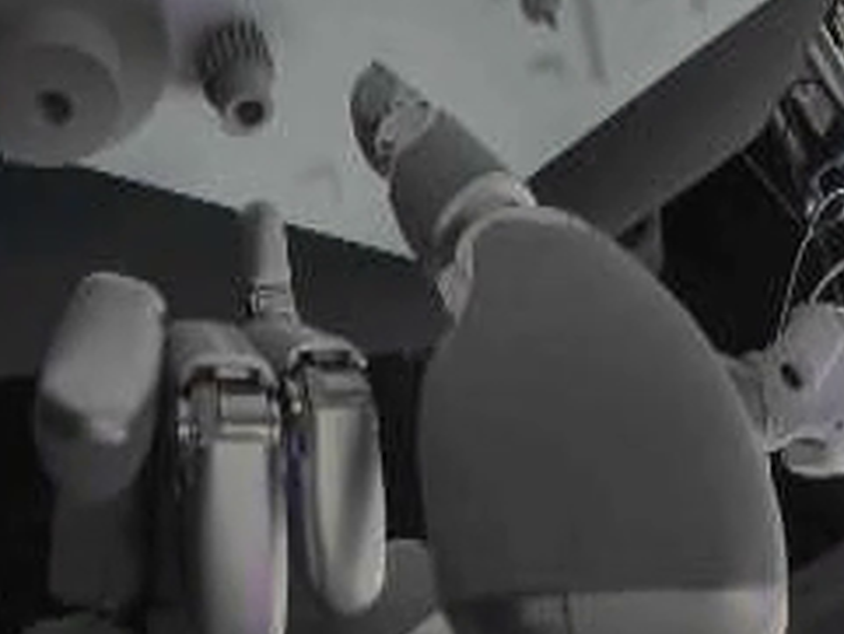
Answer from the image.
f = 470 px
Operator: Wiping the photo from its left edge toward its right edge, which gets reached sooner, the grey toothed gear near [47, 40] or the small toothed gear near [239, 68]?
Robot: the grey toothed gear
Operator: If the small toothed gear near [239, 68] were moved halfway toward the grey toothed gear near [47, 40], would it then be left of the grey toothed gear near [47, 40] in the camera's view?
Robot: no
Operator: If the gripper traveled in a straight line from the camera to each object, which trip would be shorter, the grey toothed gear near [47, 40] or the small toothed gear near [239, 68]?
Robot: the grey toothed gear
